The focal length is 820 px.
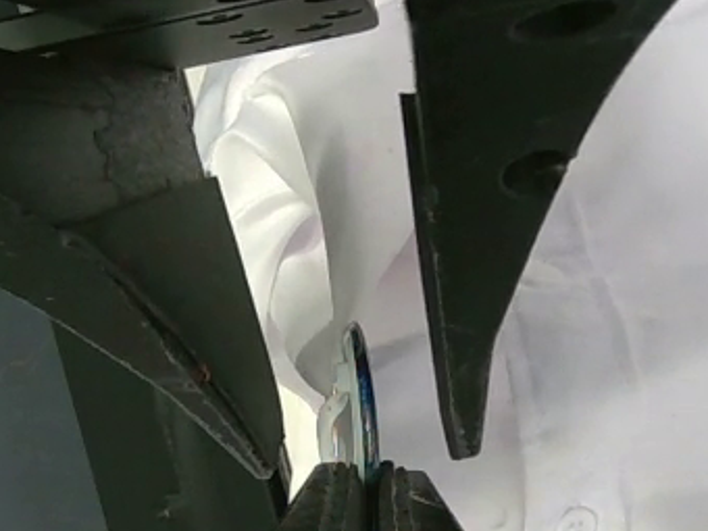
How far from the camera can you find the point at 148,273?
4.53 inches

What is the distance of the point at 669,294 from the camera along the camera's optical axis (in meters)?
0.23

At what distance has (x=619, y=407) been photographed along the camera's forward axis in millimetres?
215

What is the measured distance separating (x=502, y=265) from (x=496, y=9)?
0.171 feet

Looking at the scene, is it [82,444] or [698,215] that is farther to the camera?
[82,444]

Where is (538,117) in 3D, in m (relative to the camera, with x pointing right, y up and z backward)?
(0.018, 0.014, -0.082)

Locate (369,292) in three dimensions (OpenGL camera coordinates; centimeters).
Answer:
(0.4, -0.6, -18.3)

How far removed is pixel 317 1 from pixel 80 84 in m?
0.03

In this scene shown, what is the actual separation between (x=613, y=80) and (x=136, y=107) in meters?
0.07

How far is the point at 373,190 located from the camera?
195mm

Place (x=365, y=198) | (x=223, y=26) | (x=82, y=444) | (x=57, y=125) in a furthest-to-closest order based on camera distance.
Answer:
(x=82, y=444) → (x=365, y=198) → (x=223, y=26) → (x=57, y=125)

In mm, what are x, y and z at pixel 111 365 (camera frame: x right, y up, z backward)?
(-142, -59, -480)

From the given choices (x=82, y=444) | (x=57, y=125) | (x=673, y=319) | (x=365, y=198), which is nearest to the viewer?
(x=57, y=125)

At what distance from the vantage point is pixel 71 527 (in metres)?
0.52

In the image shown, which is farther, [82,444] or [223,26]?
[82,444]

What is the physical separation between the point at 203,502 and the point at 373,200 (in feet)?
1.04

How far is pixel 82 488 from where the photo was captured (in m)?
0.51

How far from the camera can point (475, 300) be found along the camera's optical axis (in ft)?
0.38

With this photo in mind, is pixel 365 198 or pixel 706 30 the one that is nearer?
pixel 365 198

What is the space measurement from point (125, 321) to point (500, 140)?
0.06 metres

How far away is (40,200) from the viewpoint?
92 millimetres

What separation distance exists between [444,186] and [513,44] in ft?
0.09

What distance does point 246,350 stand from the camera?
0.498 feet
